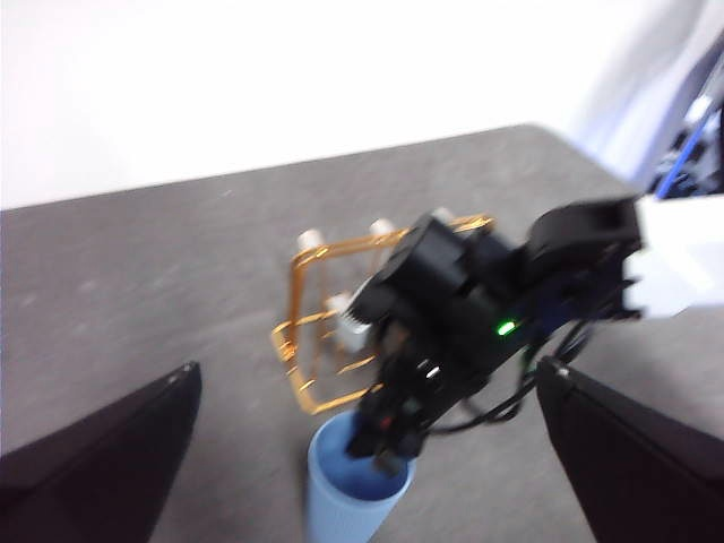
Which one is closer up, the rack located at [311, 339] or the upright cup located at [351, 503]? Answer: the upright cup
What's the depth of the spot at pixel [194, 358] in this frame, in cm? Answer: approx. 58 cm
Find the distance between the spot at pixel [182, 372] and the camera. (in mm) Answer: approx. 120 mm
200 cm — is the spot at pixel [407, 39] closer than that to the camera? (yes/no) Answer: yes
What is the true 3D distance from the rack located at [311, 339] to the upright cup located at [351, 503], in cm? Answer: approx. 27 cm
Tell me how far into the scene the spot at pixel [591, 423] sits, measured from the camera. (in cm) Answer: approx. 11 cm
